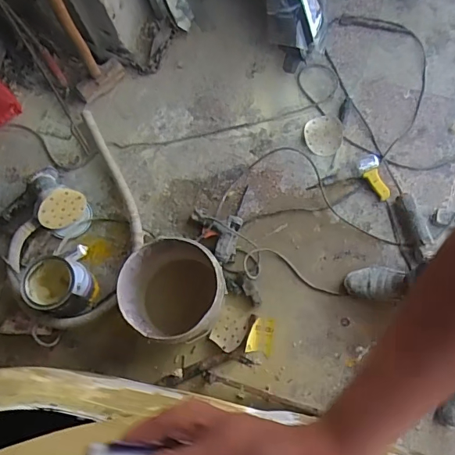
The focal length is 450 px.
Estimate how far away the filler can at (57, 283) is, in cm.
129.5
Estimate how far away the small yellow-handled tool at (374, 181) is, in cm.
143.9
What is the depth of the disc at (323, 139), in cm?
150.2
